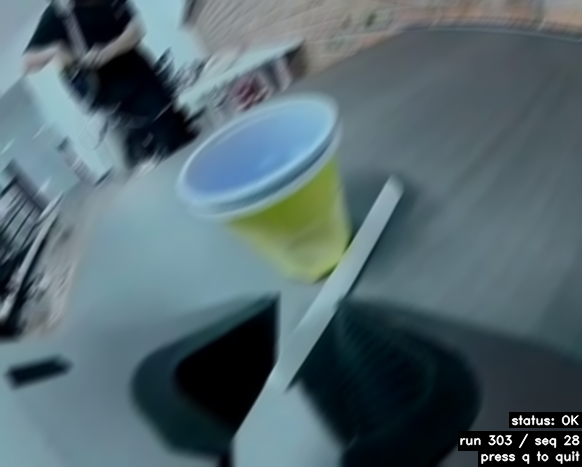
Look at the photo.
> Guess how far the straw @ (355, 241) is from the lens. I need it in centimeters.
approx. 14.2 cm
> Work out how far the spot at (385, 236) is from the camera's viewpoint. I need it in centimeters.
approx. 14.3 cm
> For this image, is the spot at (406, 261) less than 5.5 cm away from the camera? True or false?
false
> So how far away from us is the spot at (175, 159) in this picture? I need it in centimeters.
approx. 38.2 cm
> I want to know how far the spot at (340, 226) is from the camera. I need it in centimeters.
approx. 12.7 cm
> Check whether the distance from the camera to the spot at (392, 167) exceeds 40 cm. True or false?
false
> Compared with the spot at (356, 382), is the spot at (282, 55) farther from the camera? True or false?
true
